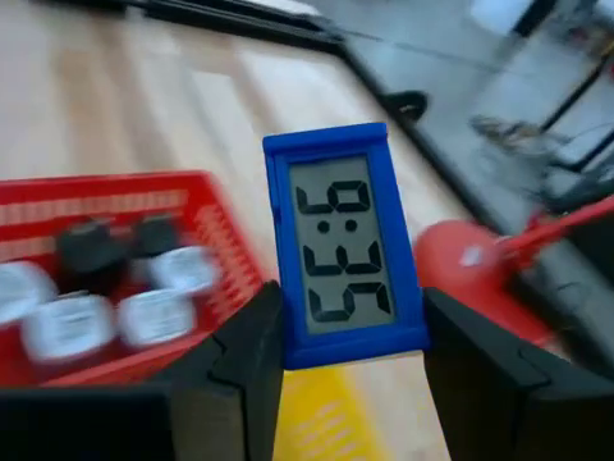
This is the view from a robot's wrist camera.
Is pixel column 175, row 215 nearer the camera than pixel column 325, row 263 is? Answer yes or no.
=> no
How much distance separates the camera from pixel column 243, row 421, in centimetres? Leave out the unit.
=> 6.1
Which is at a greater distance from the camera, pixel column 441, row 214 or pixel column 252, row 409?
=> pixel column 441, row 214
